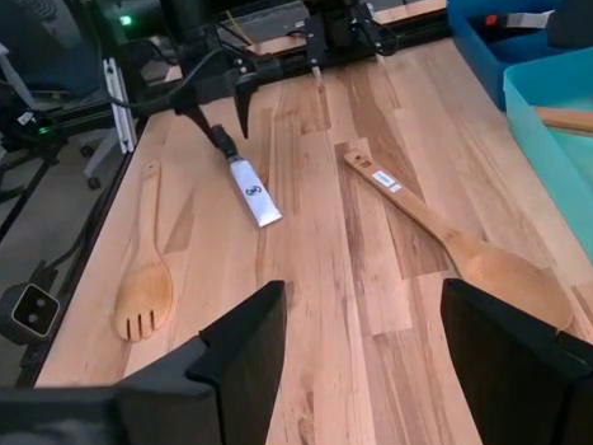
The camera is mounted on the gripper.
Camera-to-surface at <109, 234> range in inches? 21.1 inches.
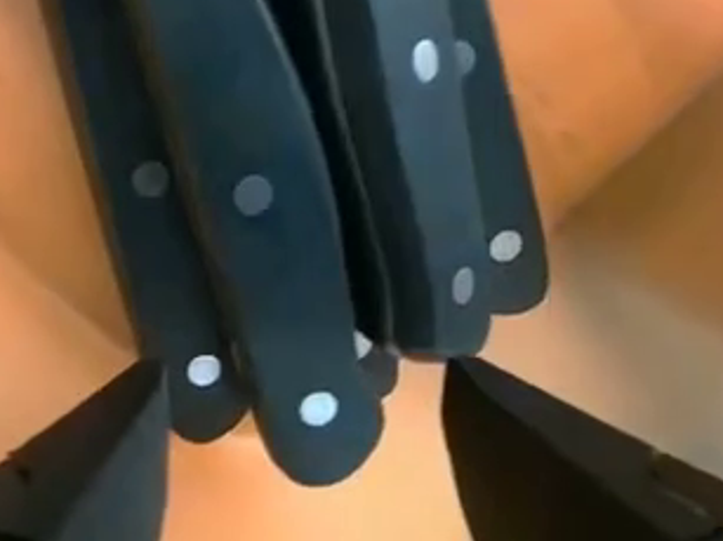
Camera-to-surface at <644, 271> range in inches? 6.4 inches.
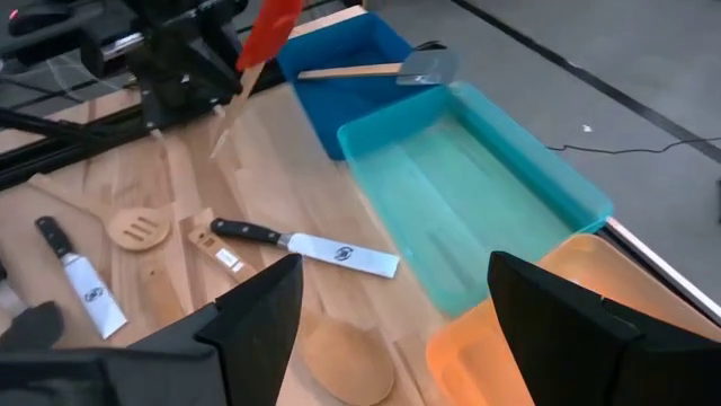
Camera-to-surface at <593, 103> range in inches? 67.4 inches.
